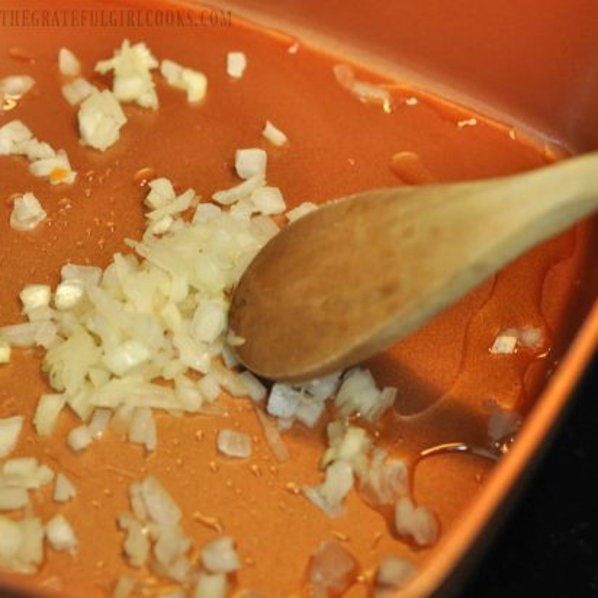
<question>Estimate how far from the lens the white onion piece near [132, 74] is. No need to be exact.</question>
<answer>484 mm.</answer>
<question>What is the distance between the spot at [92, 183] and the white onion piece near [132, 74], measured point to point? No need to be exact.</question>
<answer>41 mm.</answer>
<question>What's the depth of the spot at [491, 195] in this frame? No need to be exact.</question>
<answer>369 mm.</answer>
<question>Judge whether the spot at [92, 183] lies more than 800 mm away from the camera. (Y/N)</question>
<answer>N.</answer>
